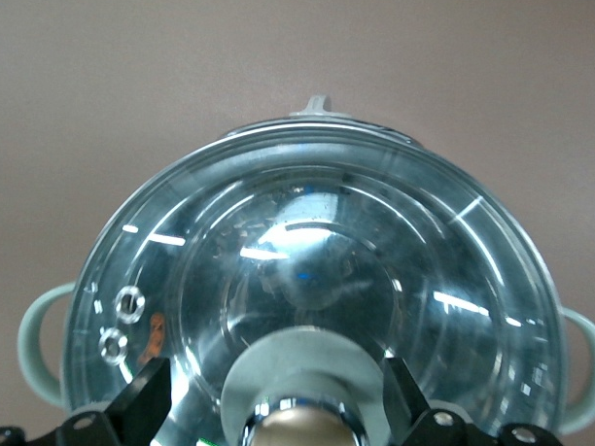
Compare the depth of the tan knob located at (x=298, y=429) and the spot at pixel (x=438, y=18); which is closer to the camera?
(A) the tan knob located at (x=298, y=429)
(B) the spot at pixel (x=438, y=18)
(A) the tan knob located at (x=298, y=429)
am i right that the spot at pixel (x=416, y=35) is further from camera than the spot at pixel (x=195, y=187)
(A) No
(B) Yes
(B) Yes
Report the depth value at the spot at pixel (x=533, y=274).
(A) 172 mm
(B) 109 mm
(C) 44 mm
(D) 69 mm
(A) 172 mm
Depth to the spot at pixel (x=456, y=364), please.
(A) 134 mm
(B) 89 mm
(C) 204 mm
(D) 309 mm
(C) 204 mm
What's the distance to the spot at pixel (x=213, y=194) from the camera position?
(A) 400 mm
(B) 188 mm
(B) 188 mm
How far away does the spot at pixel (x=88, y=427) sit from the point where this was shot?
(A) 166 mm
(B) 103 mm
(B) 103 mm
How far off is the spot at pixel (x=213, y=194) from the tan knob located at (x=298, y=429)?
(A) 113 mm
(B) 54 mm
(C) 236 mm
(D) 495 mm
(A) 113 mm
